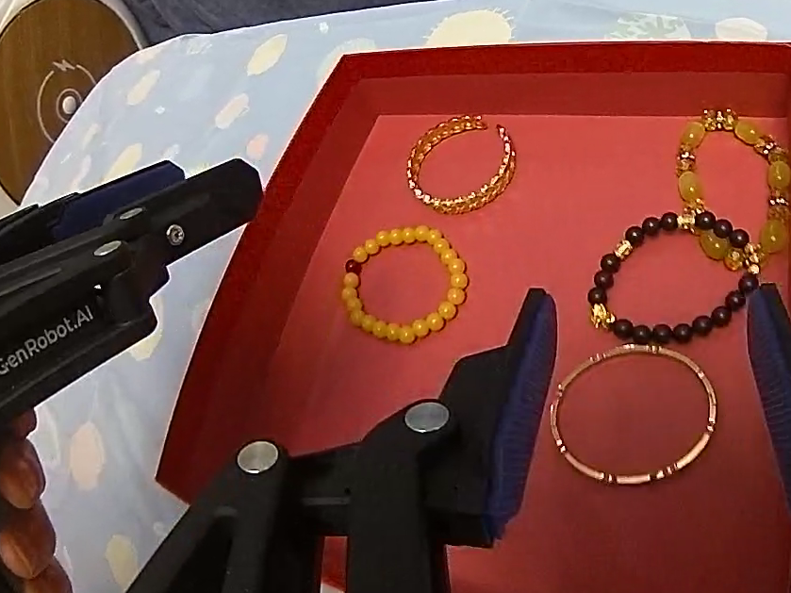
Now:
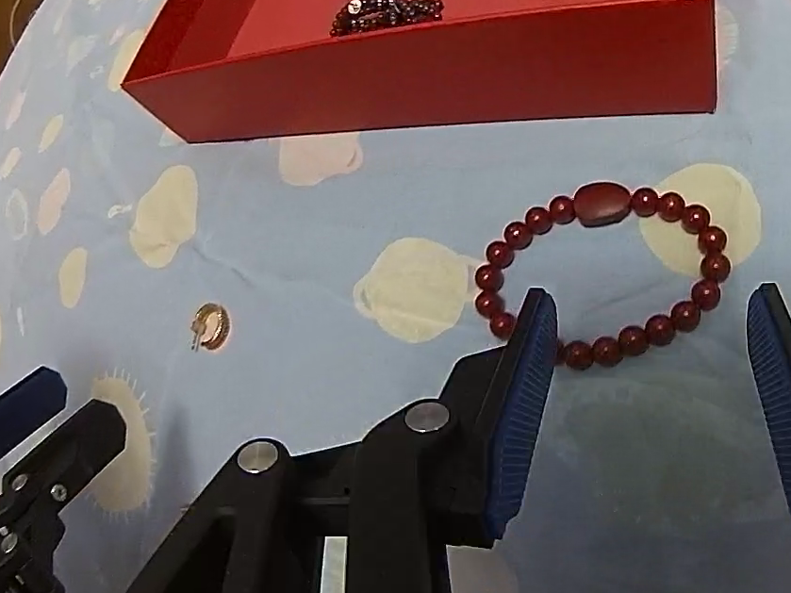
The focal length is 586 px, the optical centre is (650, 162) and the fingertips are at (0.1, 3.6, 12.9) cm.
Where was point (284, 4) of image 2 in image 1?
[311, 366]
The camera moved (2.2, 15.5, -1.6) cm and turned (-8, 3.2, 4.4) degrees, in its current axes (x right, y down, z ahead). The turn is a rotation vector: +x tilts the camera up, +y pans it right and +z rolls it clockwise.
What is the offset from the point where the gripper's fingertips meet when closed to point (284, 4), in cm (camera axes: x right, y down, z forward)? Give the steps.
Same point in image 1: (311, 366)
Lens distortion: too large to triangulate
Depth by eye ≈ 24.5 cm
Right of the camera ≈ -18.4 cm
Down from the camera ≈ -8.0 cm
Offset = (right, down, depth) − fingertips = (-18.4, -8.0, 24.5) − (0.1, 3.6, 12.9) = (-18.5, -11.6, 11.6) cm
Between the fingers? no
